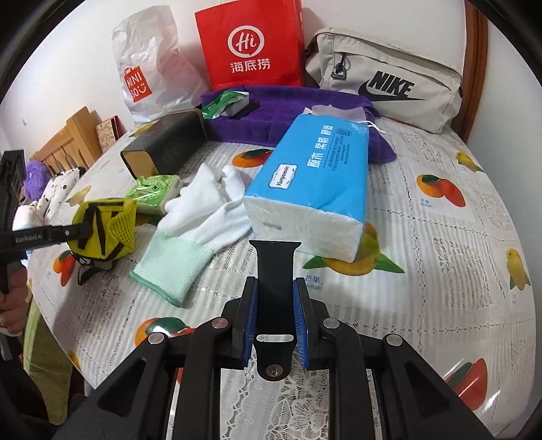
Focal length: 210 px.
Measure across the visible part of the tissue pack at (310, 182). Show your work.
True span ≈ 8.3 cm
Edges: (258, 172), (367, 195)
Span in pixels = √((367 − 258)² + (195 − 172)²) = 111 px
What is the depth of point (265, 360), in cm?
9.5
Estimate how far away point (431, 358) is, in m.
0.10
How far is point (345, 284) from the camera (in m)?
0.15
